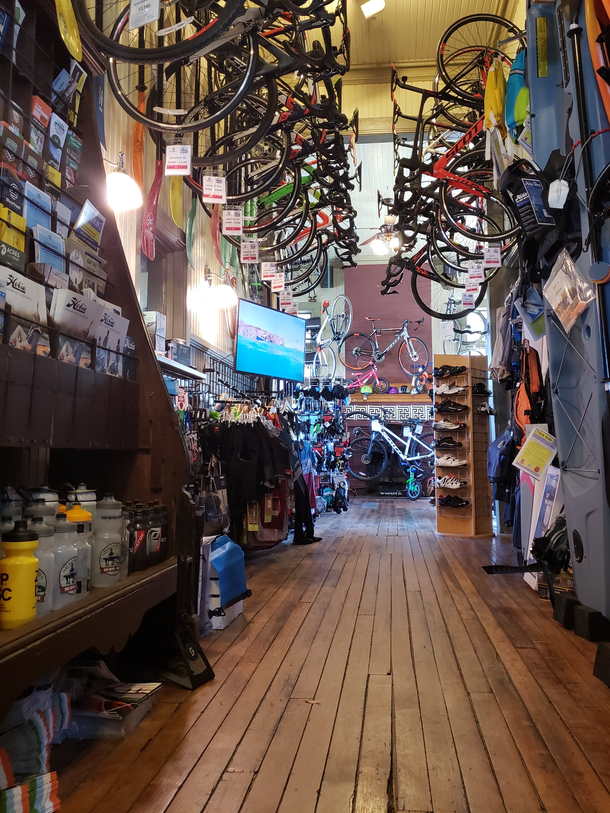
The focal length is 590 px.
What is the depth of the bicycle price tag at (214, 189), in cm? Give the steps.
Edges: (213, 175), (213, 203)
Physical size parallel to the image plane ≈ 18.8 cm
Apparent size = 203 - 175 = 28 px
Distance = focal length * physical size / apparent size = 590 * 18.8 / 28 = 396.1 cm
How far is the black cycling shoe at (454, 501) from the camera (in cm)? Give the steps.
Edges: (437, 500), (470, 502)
Physical size parallel to the image plane ≈ 36.8 cm
Apparent size = sqrt((470 - 437)^2 + (502 - 500)^2) = 33 px
Distance = focal length * physical size / apparent size = 590 * 36.8 / 33 = 657.9 cm
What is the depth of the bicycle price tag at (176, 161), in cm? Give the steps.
Edges: (178, 144), (178, 175)
Physical size parallel to the image plane ≈ 18.0 cm
Apparent size = 175 - 144 = 31 px
Distance = focal length * physical size / apparent size = 590 * 18.0 / 31 = 342.6 cm
